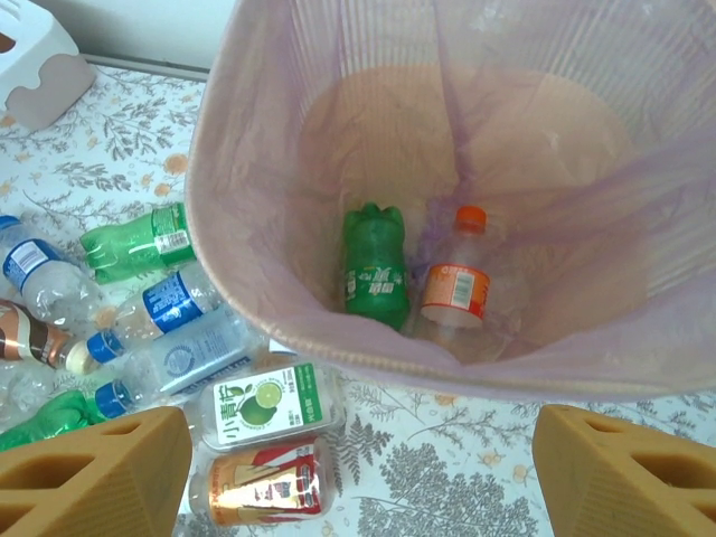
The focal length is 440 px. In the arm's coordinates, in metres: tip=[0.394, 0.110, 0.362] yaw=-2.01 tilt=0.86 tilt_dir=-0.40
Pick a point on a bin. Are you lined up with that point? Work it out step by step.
Bin: at (210, 218)
Spot straight below the gripper: (379, 447)
Error right in the picture ≈ -0.060 m
Error up in the picture ≈ 0.081 m
Picture right, in the arm's axes = (cos(yaw), sin(yaw)) = (cos(-2.01), sin(-2.01)) = (-0.425, -0.905)
Picture up, in the arm's axes = (-sin(yaw), cos(yaw)) = (0.905, -0.425)
Move = error right × picture right + error up × picture up = -0.060 × (-0.425, -0.905) + 0.081 × (0.905, -0.425) = (0.099, 0.020) m
Goal = tip + move = (0.394, 0.110) + (0.099, 0.020) = (0.493, 0.130) m
Distance to move = √(0.099² + 0.020²) = 0.101 m
Lined up (within 0.02 m)? 0.101 ≥ 0.02, so no
